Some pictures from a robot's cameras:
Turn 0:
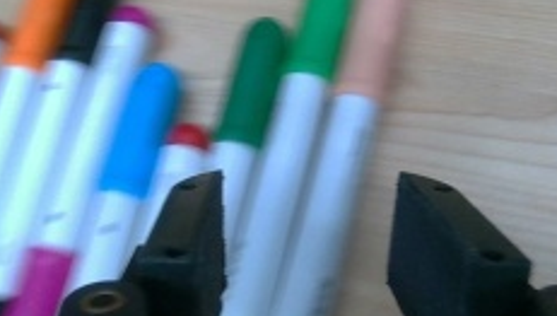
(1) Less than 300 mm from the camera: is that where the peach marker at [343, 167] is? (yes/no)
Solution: yes
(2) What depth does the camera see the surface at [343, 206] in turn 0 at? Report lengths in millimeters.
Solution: 151
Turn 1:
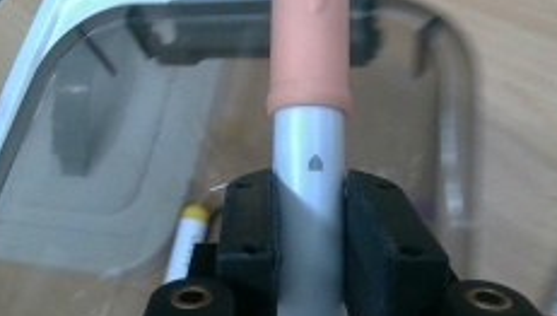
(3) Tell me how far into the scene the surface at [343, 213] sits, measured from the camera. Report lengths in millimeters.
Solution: 99
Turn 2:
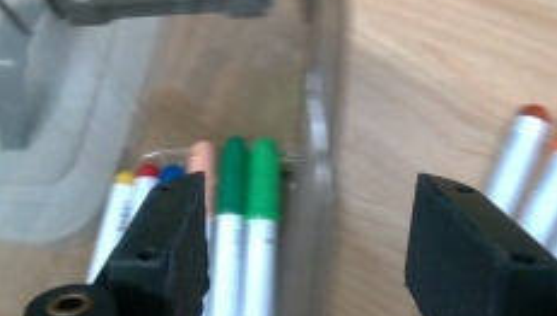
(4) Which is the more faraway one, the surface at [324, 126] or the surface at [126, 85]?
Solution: surface at [126, 85]
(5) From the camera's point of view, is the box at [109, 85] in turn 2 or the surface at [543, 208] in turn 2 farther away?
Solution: box at [109, 85] in turn 2
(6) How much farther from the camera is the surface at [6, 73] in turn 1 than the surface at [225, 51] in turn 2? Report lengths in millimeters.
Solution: 69
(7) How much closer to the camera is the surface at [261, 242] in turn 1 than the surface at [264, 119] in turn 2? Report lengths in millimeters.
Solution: 233
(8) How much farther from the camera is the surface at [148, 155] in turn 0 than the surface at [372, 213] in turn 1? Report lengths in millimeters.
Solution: 79
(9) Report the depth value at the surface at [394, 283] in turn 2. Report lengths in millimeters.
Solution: 252
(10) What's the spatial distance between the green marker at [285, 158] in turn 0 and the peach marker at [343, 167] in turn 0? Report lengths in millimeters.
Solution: 17
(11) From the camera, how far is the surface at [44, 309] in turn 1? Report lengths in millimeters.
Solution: 305
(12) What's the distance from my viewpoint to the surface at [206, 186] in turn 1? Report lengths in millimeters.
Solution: 313
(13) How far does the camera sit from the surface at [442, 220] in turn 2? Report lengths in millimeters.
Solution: 91
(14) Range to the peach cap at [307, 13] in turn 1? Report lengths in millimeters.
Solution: 105
